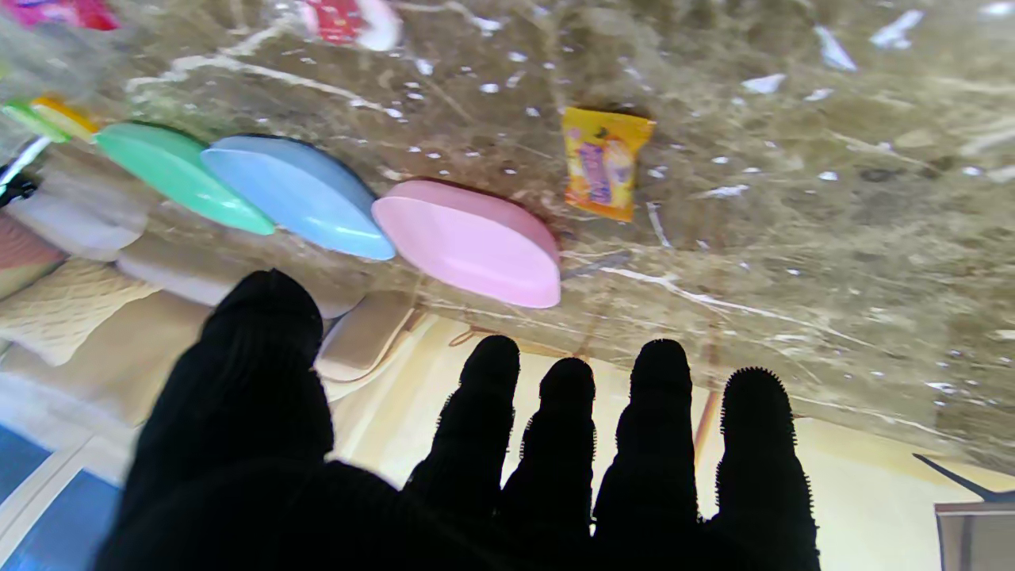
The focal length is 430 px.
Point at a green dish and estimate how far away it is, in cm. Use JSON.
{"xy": [149, 149], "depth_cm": 32.1}
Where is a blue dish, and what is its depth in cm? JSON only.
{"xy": [304, 189], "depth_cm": 30.3}
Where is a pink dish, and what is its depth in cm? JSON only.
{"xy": [477, 258], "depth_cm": 33.8}
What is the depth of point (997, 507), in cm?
38.4
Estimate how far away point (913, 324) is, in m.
0.240
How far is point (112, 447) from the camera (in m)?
0.545
